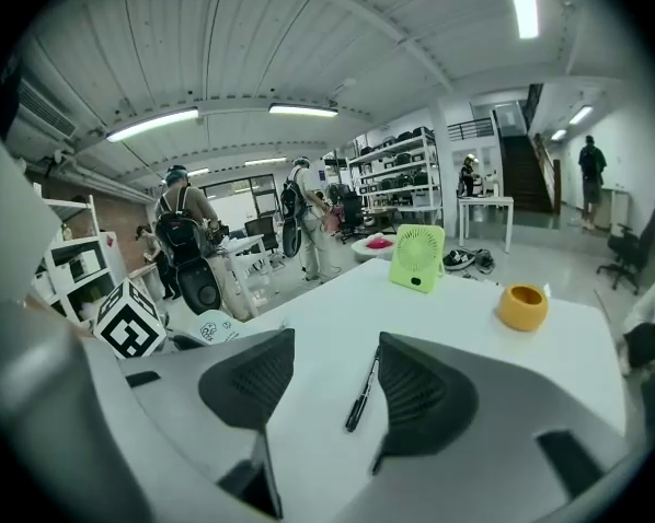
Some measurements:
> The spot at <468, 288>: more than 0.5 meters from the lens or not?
No.
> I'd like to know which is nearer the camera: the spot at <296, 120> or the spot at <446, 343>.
spot at <446, 343>
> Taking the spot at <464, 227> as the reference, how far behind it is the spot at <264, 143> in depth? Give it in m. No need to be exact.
1.2
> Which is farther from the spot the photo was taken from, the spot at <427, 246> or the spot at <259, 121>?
spot at <259, 121>
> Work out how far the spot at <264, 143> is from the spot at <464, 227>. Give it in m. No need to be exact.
4.9
